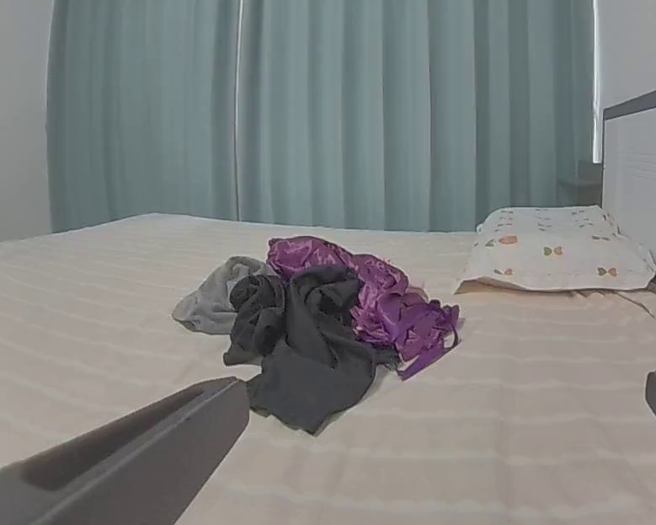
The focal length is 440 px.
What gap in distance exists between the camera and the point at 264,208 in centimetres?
218.8

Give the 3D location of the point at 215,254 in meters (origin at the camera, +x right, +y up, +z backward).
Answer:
(-0.337, 0.016, -1.333)

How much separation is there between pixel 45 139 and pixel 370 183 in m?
2.342

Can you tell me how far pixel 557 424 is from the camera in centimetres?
46.2

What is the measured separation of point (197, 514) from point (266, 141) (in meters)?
1.892

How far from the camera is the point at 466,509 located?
36.8cm

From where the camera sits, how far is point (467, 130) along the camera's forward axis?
67.57 inches

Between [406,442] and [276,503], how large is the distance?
0.154m

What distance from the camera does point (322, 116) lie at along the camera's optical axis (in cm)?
195.3

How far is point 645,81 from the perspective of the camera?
84.9 cm

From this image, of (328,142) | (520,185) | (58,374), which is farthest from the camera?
(328,142)

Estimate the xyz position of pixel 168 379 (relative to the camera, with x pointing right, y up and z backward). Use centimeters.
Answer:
(-23.0, -17.0, -63.7)

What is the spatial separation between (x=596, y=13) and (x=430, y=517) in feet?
6.066

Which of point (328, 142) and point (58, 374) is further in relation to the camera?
point (328, 142)

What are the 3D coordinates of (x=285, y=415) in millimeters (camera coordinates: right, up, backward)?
(-54, -184, -536)

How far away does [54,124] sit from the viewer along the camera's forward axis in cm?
271.9

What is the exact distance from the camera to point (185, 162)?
232.1 cm

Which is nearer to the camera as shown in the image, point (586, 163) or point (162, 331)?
point (162, 331)

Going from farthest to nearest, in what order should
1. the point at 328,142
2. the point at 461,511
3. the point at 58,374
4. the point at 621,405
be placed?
the point at 328,142 → the point at 58,374 → the point at 621,405 → the point at 461,511

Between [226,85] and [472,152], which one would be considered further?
[226,85]

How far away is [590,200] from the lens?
141.0 centimetres

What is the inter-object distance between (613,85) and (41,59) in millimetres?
3349

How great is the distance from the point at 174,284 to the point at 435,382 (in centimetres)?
69.1
